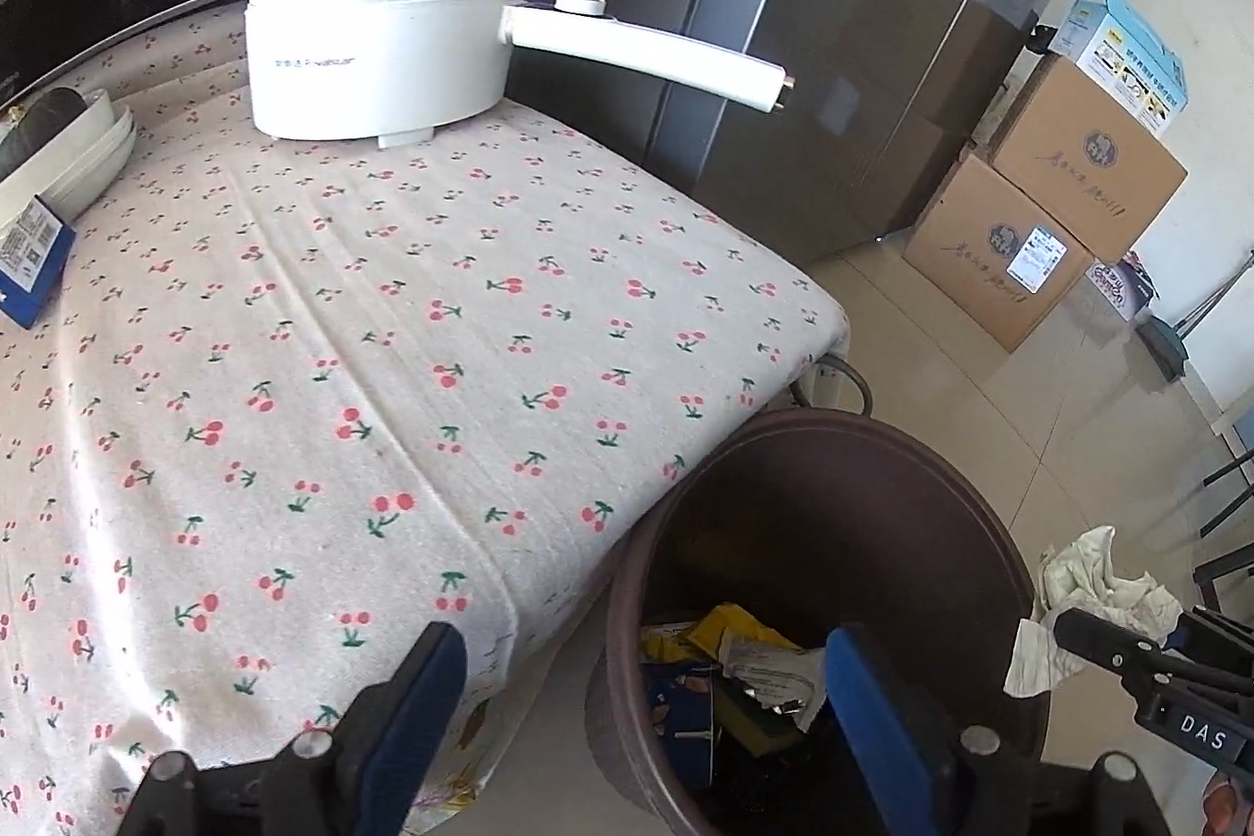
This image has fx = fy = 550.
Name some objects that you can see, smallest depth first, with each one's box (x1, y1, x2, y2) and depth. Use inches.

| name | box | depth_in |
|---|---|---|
| yellow plastic wrapper | [640, 622, 702, 664] | 17.2 |
| yellow plastic wrapper | [682, 603, 800, 660] | 17.5 |
| cardboard box | [904, 153, 1093, 350] | 34.1 |

